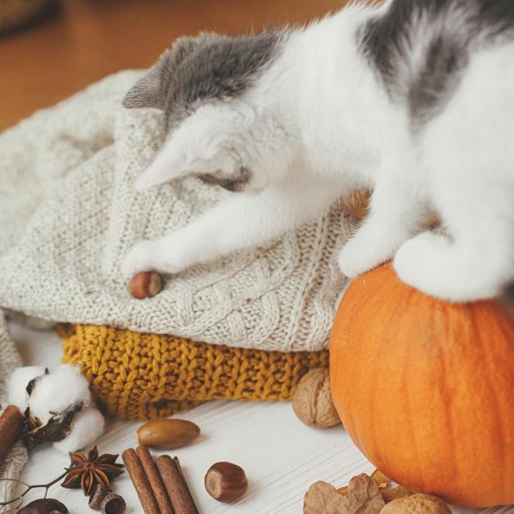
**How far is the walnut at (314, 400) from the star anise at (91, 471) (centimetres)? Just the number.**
14.4

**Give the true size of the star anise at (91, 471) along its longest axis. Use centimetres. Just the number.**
3.8

